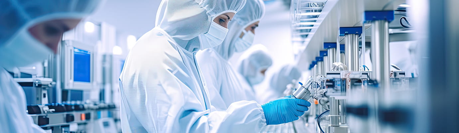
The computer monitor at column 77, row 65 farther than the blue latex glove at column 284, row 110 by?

Around 5.8 ft

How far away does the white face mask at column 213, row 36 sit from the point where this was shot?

Around 7.0 ft

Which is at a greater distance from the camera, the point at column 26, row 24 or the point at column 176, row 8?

The point at column 176, row 8

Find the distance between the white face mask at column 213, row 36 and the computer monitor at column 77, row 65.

Around 6.1 ft

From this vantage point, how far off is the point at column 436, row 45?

Around 4.3 ft

